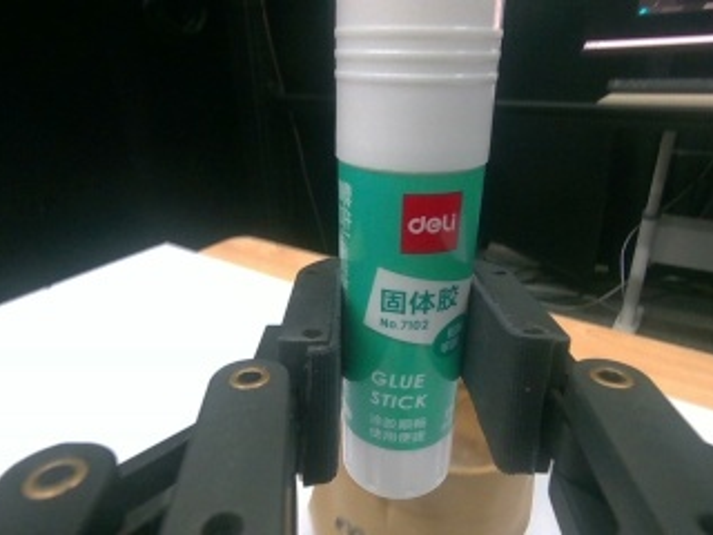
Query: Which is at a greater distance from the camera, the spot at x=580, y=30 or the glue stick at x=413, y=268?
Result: The spot at x=580, y=30
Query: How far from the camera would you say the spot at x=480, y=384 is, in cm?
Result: ~8.7 centimetres
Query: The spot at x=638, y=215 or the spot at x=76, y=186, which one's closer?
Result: The spot at x=76, y=186
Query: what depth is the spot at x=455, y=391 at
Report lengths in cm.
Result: ~9.8 centimetres
